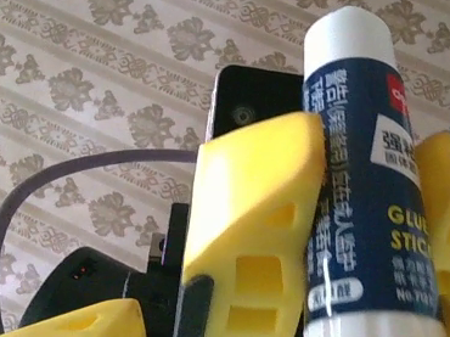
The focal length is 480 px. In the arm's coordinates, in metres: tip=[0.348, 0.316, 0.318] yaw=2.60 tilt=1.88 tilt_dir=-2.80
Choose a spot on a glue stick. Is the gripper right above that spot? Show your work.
Glue stick: pixel (370, 213)
Spot straight below the gripper: (288, 320)
Error right in the picture: about 0.023 m
Error up in the picture: about -0.017 m (measured parallel to the ground, though from here the point appears above the landing spot)
Picture right, in the arm's axes = (cos(yaw), sin(yaw)) = (cos(2.60), sin(2.60)) = (-0.857, 0.516)
Picture up, in the arm's axes = (-sin(yaw), cos(yaw)) = (-0.516, -0.857)
Move = error right * picture right + error up * picture up = 0.023 * (-0.857, 0.516) + (-0.017) * (-0.516, -0.857) = (-0.011, 0.026) m
Goal = tip + move = (0.348, 0.316) + (-0.011, 0.026) = (0.337, 0.342) m
Distance to move = sqrt((-0.011)^2 + 0.026^2) = 0.028 m
Lined up (within 0.02 m)? 0.028 >= 0.02, so no
